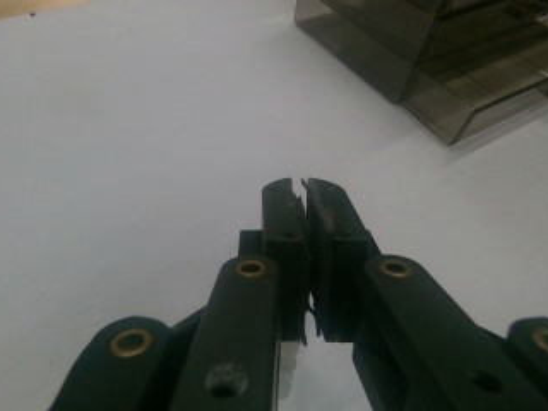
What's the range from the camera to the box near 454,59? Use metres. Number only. 0.293
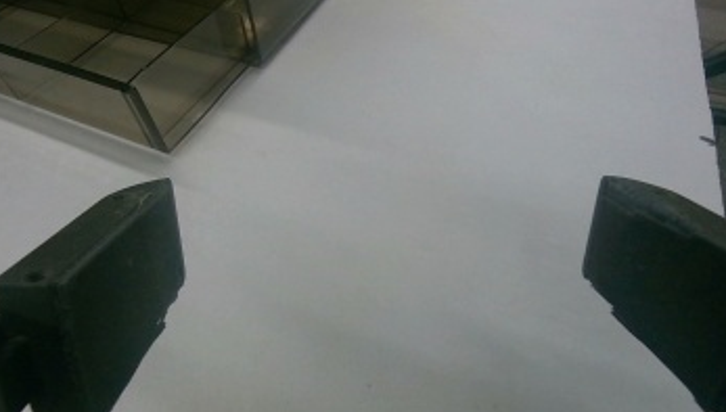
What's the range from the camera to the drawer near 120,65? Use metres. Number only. 0.200
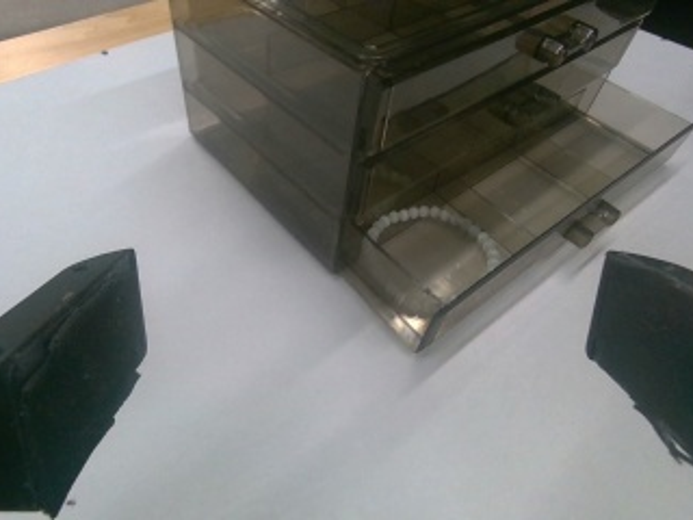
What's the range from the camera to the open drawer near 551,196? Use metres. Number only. 0.276
